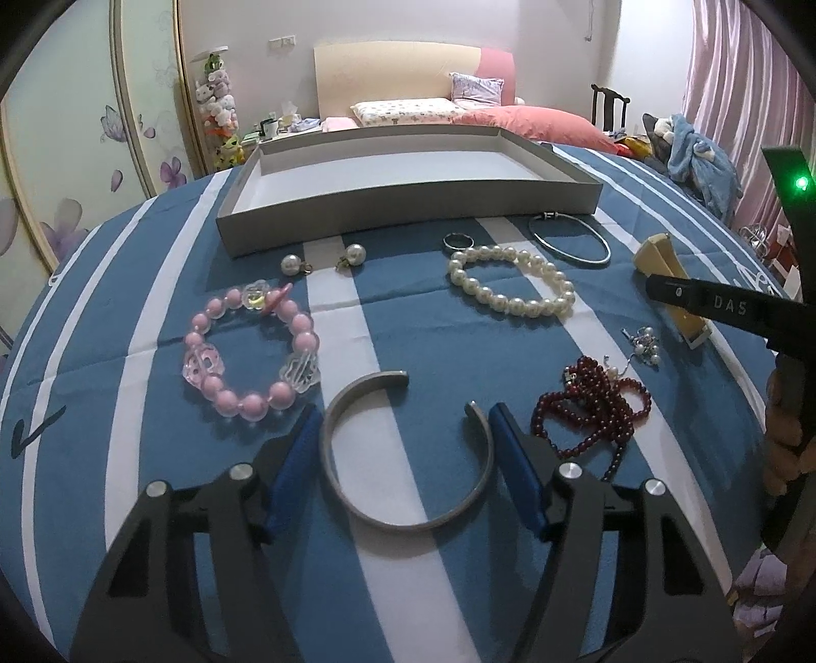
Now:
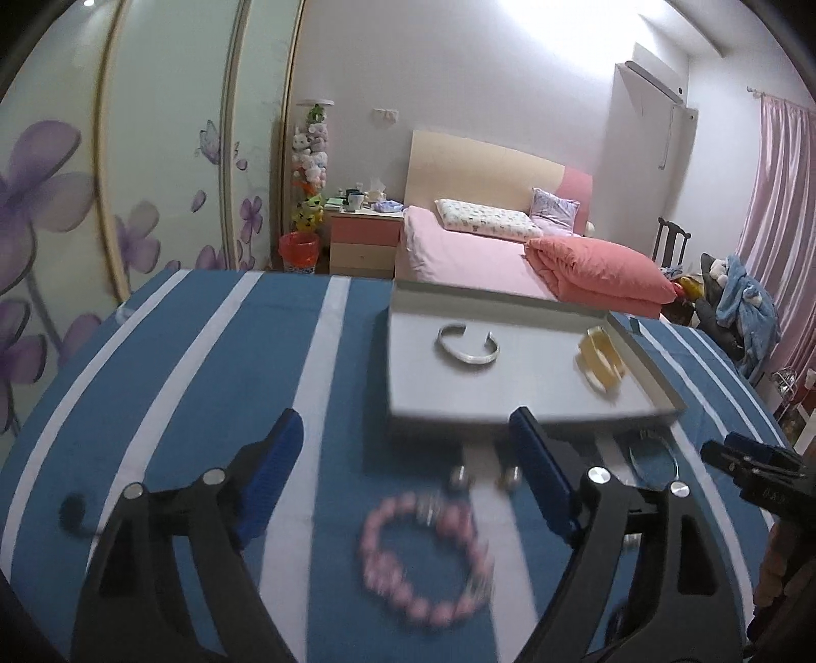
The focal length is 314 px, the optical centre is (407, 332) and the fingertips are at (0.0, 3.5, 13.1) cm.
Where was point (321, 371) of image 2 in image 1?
[190, 234]
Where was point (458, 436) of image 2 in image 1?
[300, 237]
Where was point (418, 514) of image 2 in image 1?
[244, 306]
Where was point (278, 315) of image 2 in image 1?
[165, 215]
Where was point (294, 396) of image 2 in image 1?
[164, 259]
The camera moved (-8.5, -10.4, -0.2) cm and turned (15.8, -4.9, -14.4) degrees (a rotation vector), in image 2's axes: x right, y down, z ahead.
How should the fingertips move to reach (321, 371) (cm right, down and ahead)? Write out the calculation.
Match in image 1: (190, 234)
Lens distortion: too large to triangulate
Estimated depth ≈ 27.4 cm
Right of the camera ≈ -7.7 cm
Down from the camera ≈ 3.4 cm
Offset = (right, down, depth) − fingertips = (-7.7, 3.4, 27.4) − (0.0, 3.5, 13.1) = (-7.7, -0.1, 14.3) cm
Between the fingers? no
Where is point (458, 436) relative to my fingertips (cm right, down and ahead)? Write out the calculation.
Match in image 1: (300, 237)
Lens distortion: too large to triangulate
Estimated depth ≈ 21.8 cm
Right of the camera ≈ 3.7 cm
Down from the camera ≈ 7.6 cm
Offset = (right, down, depth) − fingertips = (3.7, 7.6, 21.8) − (0.0, 3.5, 13.1) = (3.7, 4.1, 8.7) cm
Between the fingers? no
